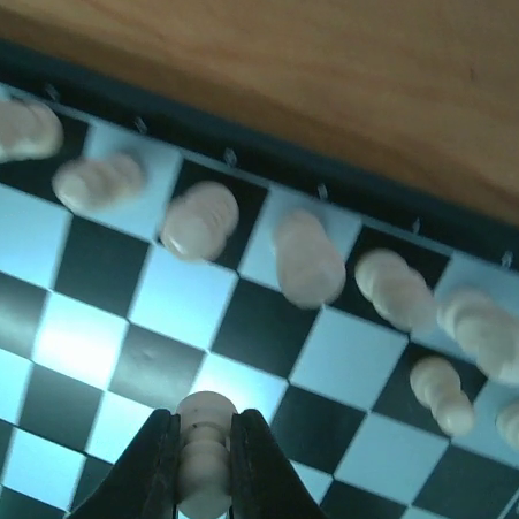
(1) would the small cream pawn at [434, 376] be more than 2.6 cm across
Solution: nope
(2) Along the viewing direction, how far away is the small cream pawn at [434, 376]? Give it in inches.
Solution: 6 in
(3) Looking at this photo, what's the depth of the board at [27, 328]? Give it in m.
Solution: 0.17 m
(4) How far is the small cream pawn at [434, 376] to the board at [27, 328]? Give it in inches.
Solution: 6 in
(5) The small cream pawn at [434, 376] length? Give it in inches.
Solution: 1 in
